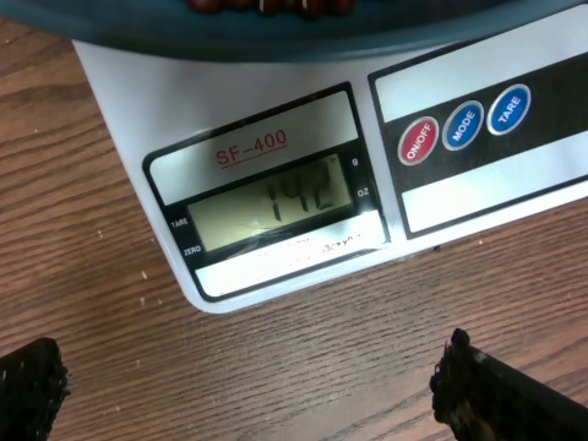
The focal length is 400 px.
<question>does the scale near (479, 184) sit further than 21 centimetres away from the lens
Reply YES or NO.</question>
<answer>NO.</answer>
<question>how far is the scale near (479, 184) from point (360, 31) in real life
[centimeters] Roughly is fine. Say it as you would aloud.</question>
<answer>Eight centimetres.</answer>
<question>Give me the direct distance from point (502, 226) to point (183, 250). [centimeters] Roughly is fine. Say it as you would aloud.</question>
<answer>Twelve centimetres.</answer>
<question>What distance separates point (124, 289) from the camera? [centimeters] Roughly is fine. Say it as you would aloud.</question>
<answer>Fifteen centimetres.</answer>
